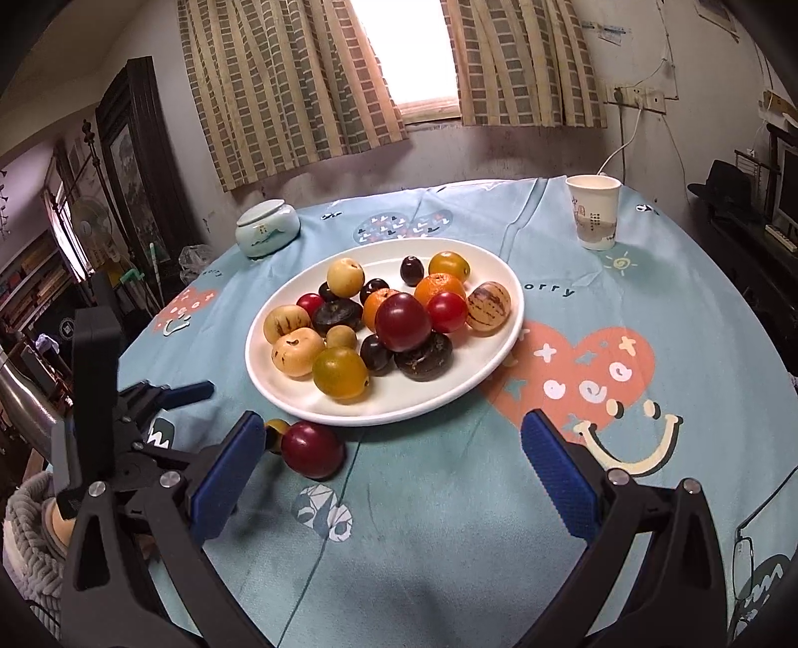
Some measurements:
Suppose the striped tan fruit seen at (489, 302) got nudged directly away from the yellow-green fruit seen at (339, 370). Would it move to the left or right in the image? Right.
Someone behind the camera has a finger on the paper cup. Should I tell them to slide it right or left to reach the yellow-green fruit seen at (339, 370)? Left.
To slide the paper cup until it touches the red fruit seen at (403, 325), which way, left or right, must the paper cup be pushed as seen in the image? Left.
